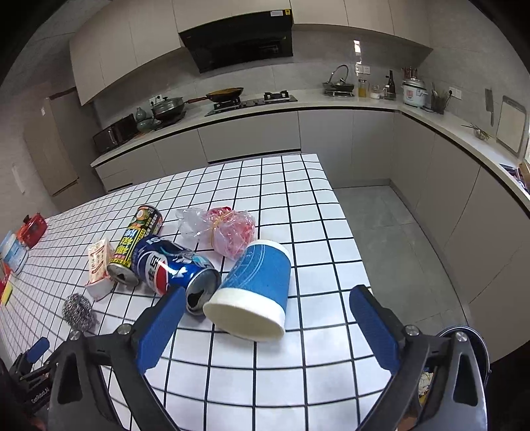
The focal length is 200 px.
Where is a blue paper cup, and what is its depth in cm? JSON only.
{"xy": [253, 291], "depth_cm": 15.6}
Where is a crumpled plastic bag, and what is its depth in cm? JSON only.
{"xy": [222, 228], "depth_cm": 23.8}
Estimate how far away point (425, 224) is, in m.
1.224
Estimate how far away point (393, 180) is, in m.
1.637
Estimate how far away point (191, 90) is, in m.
1.609
